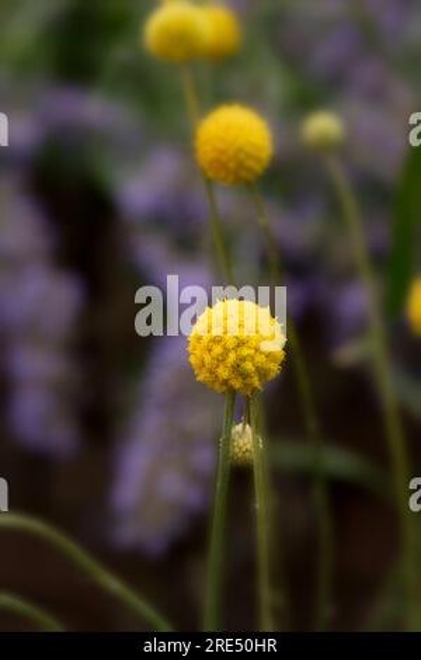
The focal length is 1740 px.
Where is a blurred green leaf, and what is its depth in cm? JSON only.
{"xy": [330, 465], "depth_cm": 72.2}
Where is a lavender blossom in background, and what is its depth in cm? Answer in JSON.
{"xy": [164, 452], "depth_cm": 71.0}
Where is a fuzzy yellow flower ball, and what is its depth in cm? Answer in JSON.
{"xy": [236, 347], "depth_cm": 45.2}
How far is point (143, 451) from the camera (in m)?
0.707
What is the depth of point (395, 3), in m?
0.865
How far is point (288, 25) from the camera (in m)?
0.884
